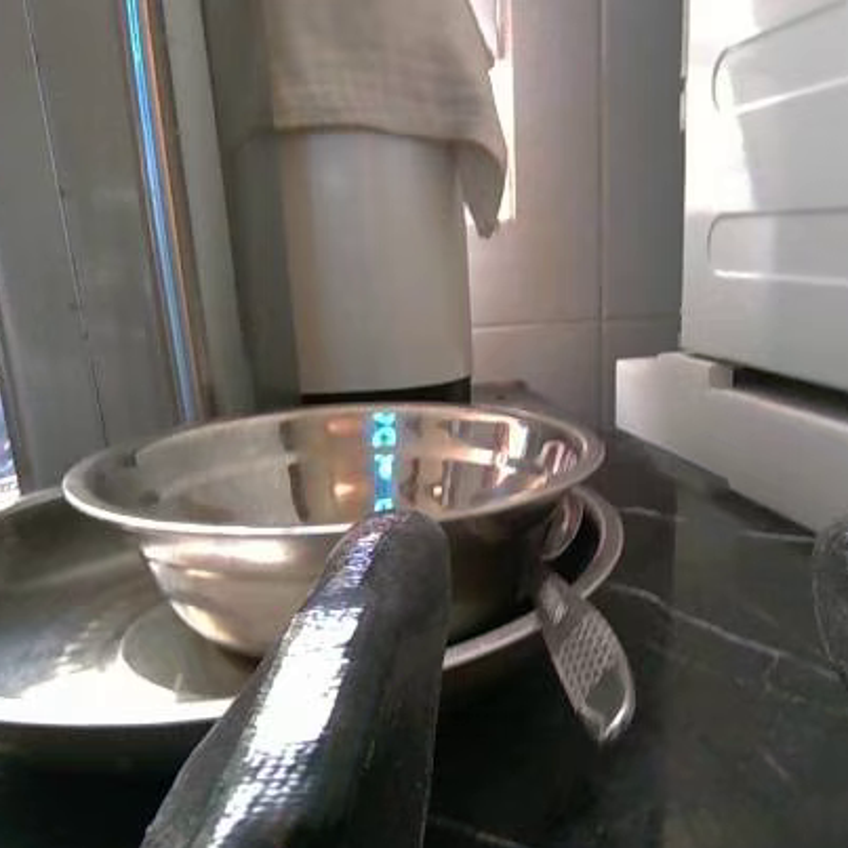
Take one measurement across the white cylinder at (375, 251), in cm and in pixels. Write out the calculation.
True span ~ 13.8 cm
Endpoints: (368, 132), (385, 388)
Apparent span = sqrt((385 - 368)**2 + (388 - 132)**2) = 257 px
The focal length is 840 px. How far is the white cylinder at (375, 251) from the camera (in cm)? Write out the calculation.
Depth = focal length * true span / apparent span = 840 * 13.8 / 257 = 45.1 cm
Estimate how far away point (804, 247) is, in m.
0.40
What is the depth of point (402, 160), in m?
0.46
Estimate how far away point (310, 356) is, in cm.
46.8
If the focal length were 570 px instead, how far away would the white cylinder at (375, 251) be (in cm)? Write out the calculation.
Depth = focal length * true span / apparent span = 570 * 13.8 / 257 = 30.6 cm
